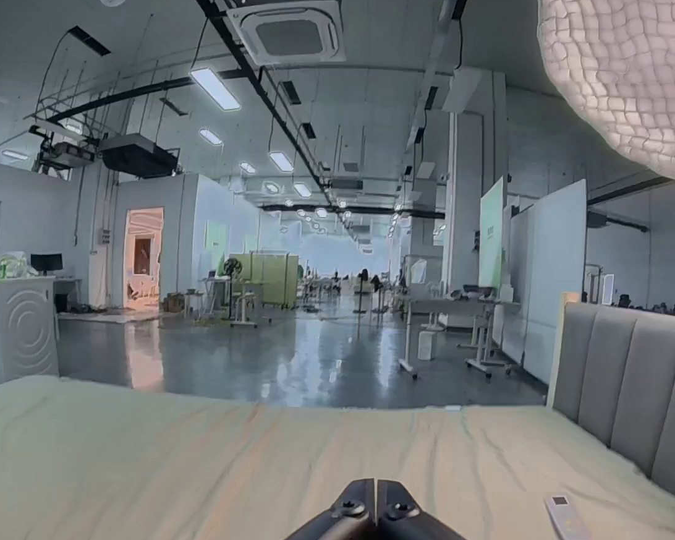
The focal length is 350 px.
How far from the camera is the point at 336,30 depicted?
9.825ft

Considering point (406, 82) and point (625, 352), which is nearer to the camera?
point (625, 352)

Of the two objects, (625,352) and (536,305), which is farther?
(536,305)

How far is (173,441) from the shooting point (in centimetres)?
69.3

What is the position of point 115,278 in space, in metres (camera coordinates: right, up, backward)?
(-4.948, 0.006, -6.920)

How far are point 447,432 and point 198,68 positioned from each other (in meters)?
4.737

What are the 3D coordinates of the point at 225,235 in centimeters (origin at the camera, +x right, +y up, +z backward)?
(-249.7, 82.0, -766.1)

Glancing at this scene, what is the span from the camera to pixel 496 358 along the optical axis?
3.720 meters

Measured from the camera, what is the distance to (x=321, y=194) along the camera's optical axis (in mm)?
8044

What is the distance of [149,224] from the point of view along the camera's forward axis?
7177mm

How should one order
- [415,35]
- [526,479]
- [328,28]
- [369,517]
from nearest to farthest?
[369,517] → [526,479] → [328,28] → [415,35]

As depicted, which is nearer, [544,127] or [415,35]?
[415,35]

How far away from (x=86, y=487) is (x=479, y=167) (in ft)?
21.621

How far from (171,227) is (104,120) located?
294.5 cm

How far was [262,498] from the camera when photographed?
50.4cm

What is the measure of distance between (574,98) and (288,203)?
726.6 cm

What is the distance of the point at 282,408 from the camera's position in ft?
3.153

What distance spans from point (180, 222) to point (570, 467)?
7.625 m

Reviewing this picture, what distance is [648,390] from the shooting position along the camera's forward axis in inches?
20.27

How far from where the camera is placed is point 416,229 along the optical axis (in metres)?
7.257

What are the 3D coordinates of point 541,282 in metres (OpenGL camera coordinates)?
(1.920, -0.065, -2.965)

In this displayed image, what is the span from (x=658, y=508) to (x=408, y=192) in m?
7.724

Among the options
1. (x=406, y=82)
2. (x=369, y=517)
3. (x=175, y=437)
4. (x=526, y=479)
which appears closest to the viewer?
(x=369, y=517)
